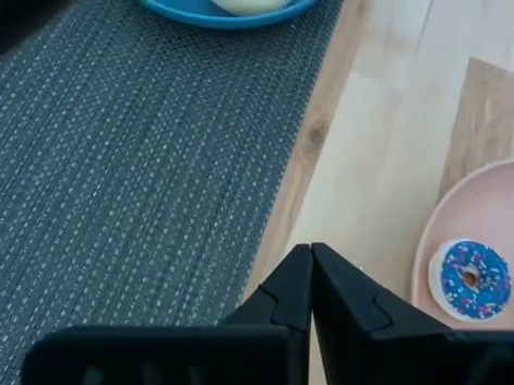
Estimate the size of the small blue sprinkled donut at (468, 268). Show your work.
True size ≈ 4.8 cm
Edges: (470, 240), (470, 321)
Size in the image = 321 − 240 = 81 px
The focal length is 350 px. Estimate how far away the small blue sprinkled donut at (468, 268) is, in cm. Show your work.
Distance from the camera = focal length × true size / size in the image = 350 × 4.8 / 81 = 20.7 cm
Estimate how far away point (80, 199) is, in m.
0.219
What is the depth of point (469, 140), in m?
0.262
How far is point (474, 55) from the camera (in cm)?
28.5
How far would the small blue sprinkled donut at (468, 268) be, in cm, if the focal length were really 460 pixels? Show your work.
Distance from the camera = focal length × true size / size in the image = 460 × 4.8 / 81 = 27.3 cm
